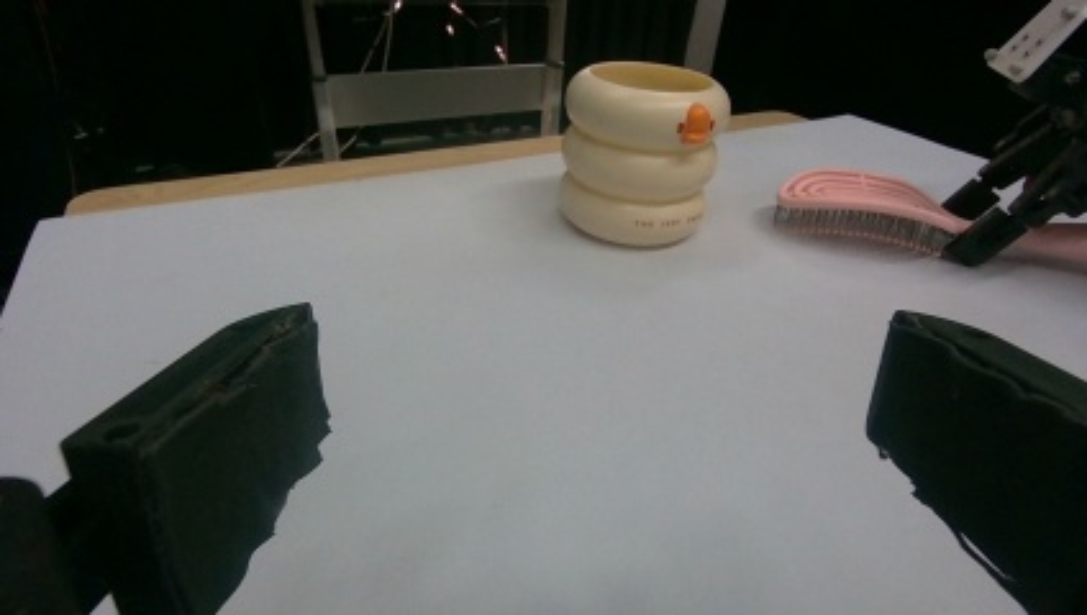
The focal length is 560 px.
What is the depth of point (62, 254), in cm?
31.9
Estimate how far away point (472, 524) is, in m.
0.20
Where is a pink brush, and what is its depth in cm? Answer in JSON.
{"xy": [837, 201], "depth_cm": 37.8}
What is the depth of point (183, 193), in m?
0.43
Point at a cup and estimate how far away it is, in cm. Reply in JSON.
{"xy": [647, 108], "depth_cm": 31.6}
